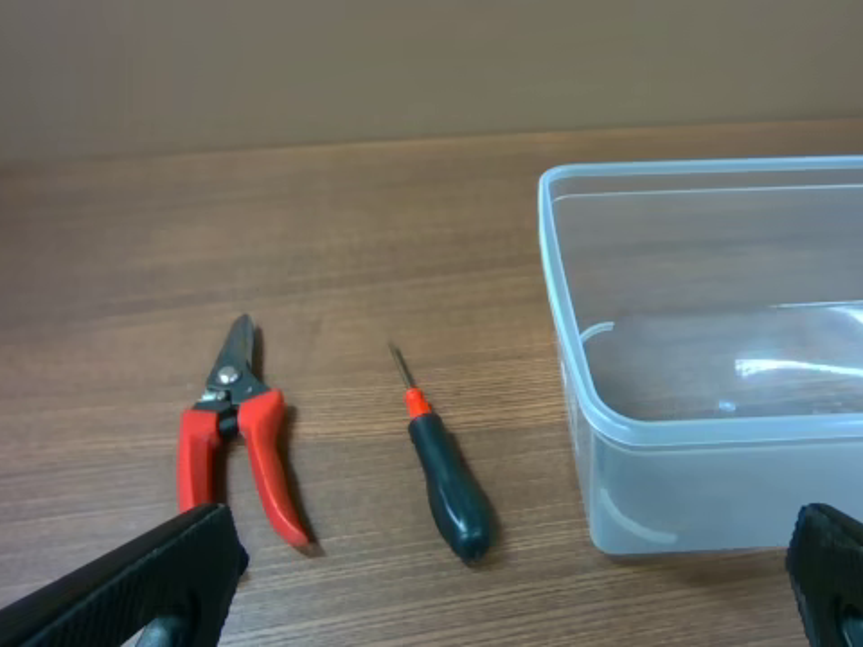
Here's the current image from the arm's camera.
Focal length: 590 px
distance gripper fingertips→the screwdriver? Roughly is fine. Roughly 16 cm.
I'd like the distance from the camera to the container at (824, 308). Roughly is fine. It's 38 cm away.
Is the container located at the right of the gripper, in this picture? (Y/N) Y.
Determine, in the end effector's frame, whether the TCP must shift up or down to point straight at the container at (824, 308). The gripper should go down.
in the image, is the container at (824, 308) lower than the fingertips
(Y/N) N.
